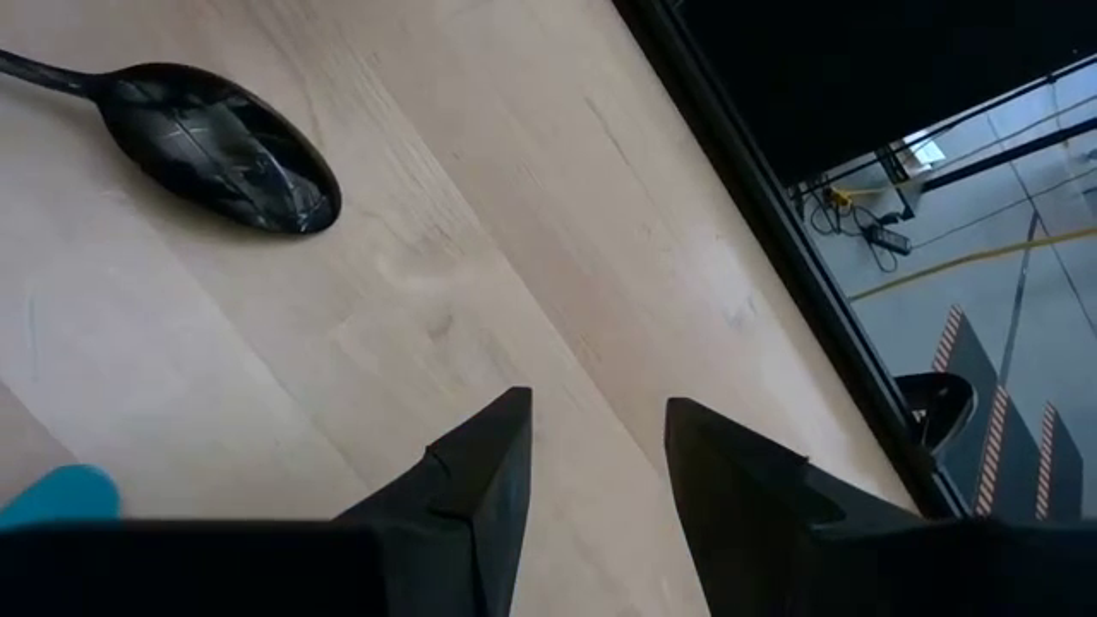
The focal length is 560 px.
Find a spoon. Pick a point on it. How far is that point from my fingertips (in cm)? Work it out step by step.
Where the fingertips would meet: pixel (606, 407), depth ≈ 10.9 cm
Spoon: pixel (196, 129), depth ≈ 15.3 cm
Forward = object depth - fingertip depth = 15.3 - 10.9 = 4.4 cm
Right of the fingertips ≈ -10.9 cm
Down from the fingertips ≈ -6.9 cm
Straight-line distance = √(forward² + right² + down²) = √(4.4² + (-10.9)² + (-6.9)²) = 13.6 cm
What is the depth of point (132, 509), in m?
0.135
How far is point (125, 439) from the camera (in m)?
0.138
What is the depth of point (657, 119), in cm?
29.9
